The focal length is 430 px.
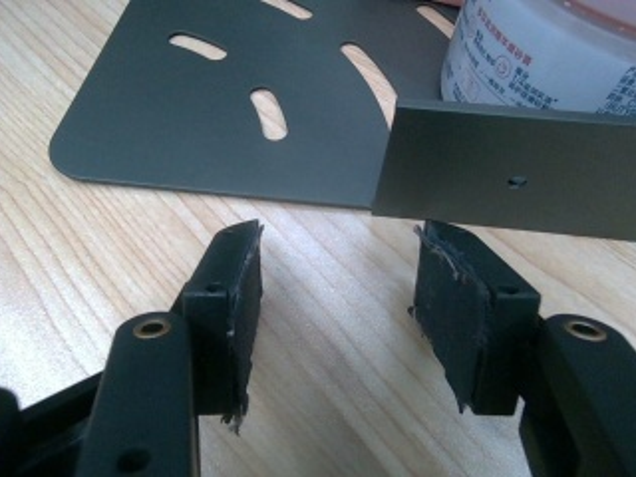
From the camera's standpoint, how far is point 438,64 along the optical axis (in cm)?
15.7

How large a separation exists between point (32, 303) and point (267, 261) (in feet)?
0.202

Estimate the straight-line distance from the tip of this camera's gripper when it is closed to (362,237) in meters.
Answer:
0.014

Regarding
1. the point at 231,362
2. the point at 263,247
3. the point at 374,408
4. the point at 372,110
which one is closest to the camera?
the point at 231,362

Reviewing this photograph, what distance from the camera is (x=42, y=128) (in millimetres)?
138

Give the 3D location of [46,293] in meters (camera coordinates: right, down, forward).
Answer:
(-0.071, 0.014, 0.109)

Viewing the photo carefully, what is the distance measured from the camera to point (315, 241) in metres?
0.120

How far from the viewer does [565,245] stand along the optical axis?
0.122 m

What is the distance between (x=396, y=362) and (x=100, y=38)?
16.0 cm

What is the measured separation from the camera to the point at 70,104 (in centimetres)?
14.2

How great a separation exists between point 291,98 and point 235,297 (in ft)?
0.318

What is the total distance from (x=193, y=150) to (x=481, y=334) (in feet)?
0.330

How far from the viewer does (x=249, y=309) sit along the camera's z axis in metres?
0.080

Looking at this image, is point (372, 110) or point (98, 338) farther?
point (372, 110)

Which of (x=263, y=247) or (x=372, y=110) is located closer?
(x=263, y=247)

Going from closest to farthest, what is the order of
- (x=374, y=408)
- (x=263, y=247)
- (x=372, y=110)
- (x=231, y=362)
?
(x=231, y=362) < (x=374, y=408) < (x=263, y=247) < (x=372, y=110)

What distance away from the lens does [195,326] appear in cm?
6.8

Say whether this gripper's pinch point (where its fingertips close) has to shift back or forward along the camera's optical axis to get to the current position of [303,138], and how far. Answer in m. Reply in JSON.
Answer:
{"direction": "forward", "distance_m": 0.024}

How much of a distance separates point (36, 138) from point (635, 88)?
0.536ft

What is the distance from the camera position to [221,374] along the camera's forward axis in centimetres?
6.9

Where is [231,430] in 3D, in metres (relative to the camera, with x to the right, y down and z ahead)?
(-0.019, 0.042, 0.095)

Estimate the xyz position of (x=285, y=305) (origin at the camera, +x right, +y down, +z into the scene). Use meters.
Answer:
(-0.008, 0.017, 0.110)

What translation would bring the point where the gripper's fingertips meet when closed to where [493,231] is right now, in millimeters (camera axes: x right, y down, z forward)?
(44, -8, 6)

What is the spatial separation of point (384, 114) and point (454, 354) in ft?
0.295

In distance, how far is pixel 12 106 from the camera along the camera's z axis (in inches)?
5.62

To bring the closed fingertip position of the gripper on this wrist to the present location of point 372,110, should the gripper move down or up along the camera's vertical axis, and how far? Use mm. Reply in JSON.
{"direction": "up", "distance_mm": 49}

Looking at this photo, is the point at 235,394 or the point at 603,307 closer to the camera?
the point at 235,394
